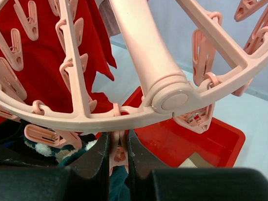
the clip peg @ (120, 157) distance from fingertips:
1.9 centimeters
